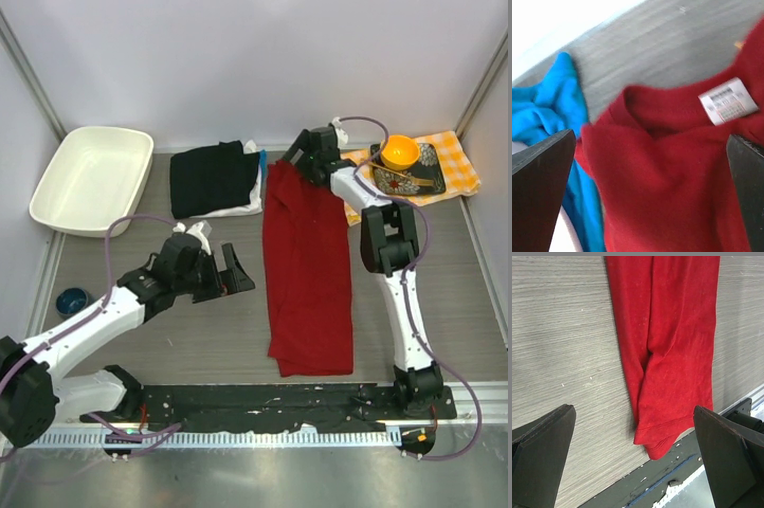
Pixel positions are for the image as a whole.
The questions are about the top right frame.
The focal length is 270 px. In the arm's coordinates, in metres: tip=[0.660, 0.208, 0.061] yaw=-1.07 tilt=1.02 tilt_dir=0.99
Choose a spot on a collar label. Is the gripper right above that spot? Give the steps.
Collar label: pixel (728, 100)
Going straight down, the gripper lands at: (657, 139)
Gap right in the picture ≈ 0.039 m
Gap up in the picture ≈ 0.022 m
Picture right, in the arm's axes = (cos(yaw), sin(yaw)) = (cos(-1.07), sin(-1.07)) = (0.480, -0.877)
Picture up, in the arm's axes = (-sin(yaw), cos(yaw)) = (0.877, 0.480)
Move = gap right × picture right + gap up × picture up = 0.039 × (0.480, -0.877) + 0.022 × (0.877, 0.480) = (0.038, -0.024) m
New position = tip + move = (0.660, 0.208) + (0.038, -0.024) = (0.698, 0.184) m
Distance to move = √(0.038² + (-0.024)²) = 0.045 m
Lined up (within 0.02 m)? 0.045 ≥ 0.02, so no
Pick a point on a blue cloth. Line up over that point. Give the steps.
Blue cloth: pixel (564, 101)
Going straight down, the gripper lands at: (657, 139)
Gap right in the picture ≈ -0.095 m
Gap up in the picture ≈ 0.021 m
Picture right, in the arm's axes = (cos(yaw), sin(yaw)) = (cos(-1.07), sin(-1.07)) = (0.480, -0.877)
Picture up, in the arm's axes = (-sin(yaw), cos(yaw)) = (0.877, 0.480)
Move = gap right × picture right + gap up × picture up = -0.095 × (0.480, -0.877) + 0.021 × (0.877, 0.480) = (-0.027, 0.093) m
New position = tip + move = (0.660, 0.208) + (-0.027, 0.093) = (0.633, 0.301) m
Distance to move = √((-0.027)² + 0.093²) = 0.097 m
Lined up before the move (within 0.02 m)? 0.097 ≥ 0.02, so no
